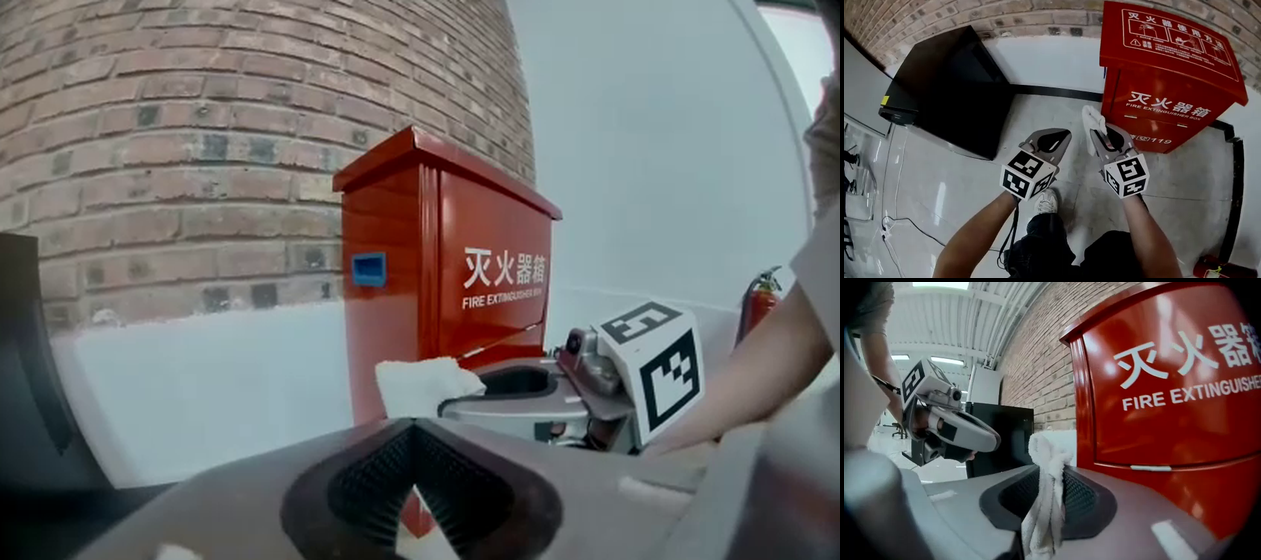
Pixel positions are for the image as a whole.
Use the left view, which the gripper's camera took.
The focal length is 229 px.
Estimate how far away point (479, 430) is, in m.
0.090
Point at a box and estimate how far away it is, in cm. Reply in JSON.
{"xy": [444, 280], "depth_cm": 21.7}
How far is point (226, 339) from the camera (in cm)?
30.9
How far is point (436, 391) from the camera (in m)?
0.162
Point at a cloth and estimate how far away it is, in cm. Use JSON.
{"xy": [420, 383], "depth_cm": 16.3}
